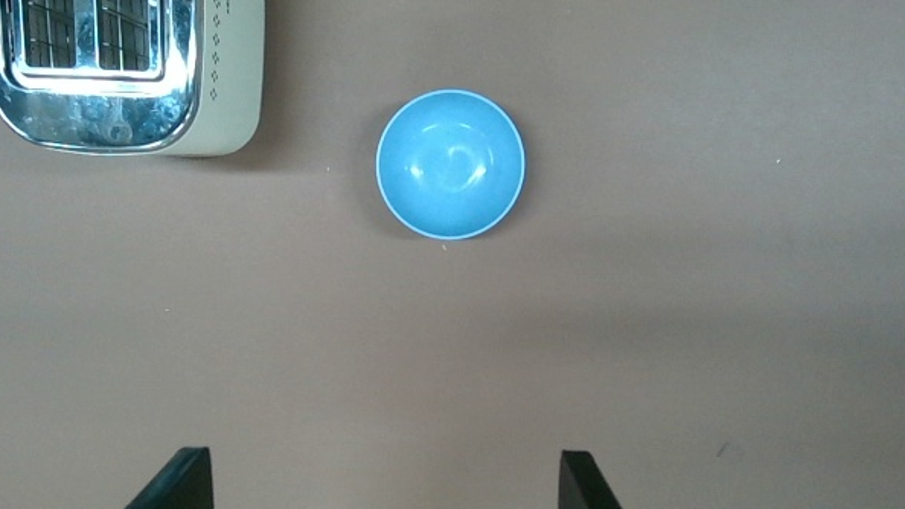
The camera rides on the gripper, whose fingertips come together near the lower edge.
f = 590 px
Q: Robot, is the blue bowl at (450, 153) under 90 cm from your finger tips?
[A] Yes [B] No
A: A
